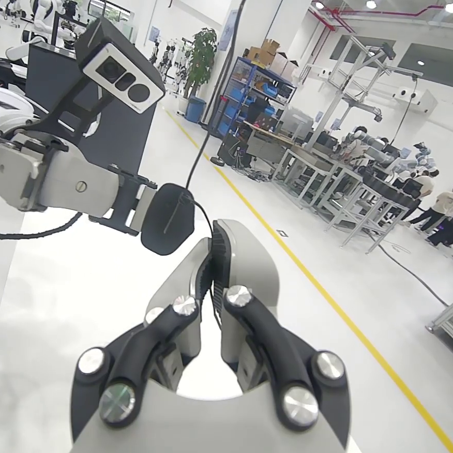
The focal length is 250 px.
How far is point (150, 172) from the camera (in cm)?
295.9
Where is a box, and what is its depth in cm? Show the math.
Pixel: (260, 57)
Edge pixels: (249, 51), (272, 62)
Apparent size = √((272 − 249)² + (62 − 51)²) = 25 px
Physical size ≈ 47.6 cm
Depth = focal length × physical size ÷ apparent size = 250 × 47.6 ÷ 25 = 476.0 cm
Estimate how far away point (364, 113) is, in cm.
491.6
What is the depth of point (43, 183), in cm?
16.7
